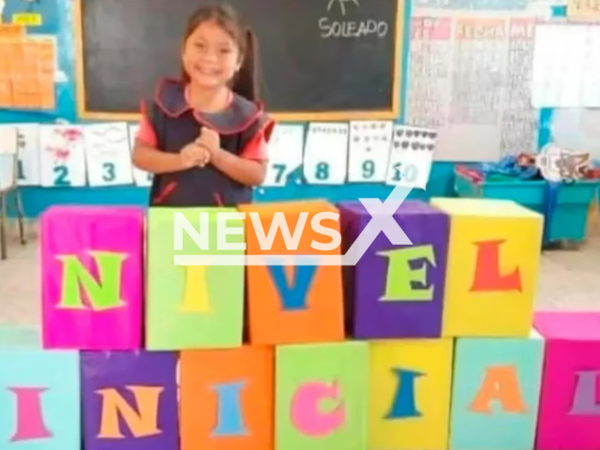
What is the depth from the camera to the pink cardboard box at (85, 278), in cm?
139.7
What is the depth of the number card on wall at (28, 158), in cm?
428.1
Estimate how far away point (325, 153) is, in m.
4.37
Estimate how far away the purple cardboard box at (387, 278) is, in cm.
146.0
